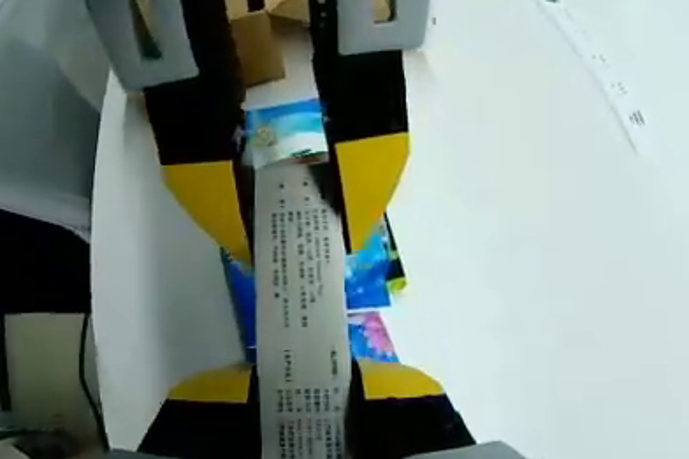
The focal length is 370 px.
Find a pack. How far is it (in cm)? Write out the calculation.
Pixel: (303, 315)
Endpoints: (257, 342), (347, 338)
Size in pixels = √((347 - 257)² + (342 - 338)²) = 90 px
Actual size ≈ 2.7 cm
Depth = focal length · actual size / size in pixels = 370 · 2.7 / 90 = 11.1 cm
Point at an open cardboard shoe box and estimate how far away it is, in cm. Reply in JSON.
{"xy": [259, 50], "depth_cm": 31.8}
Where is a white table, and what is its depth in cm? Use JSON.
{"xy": [566, 227], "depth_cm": 25.8}
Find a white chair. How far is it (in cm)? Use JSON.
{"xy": [23, 122], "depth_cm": 31.3}
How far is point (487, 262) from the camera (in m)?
0.261
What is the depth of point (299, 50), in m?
0.373
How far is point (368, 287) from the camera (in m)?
0.231
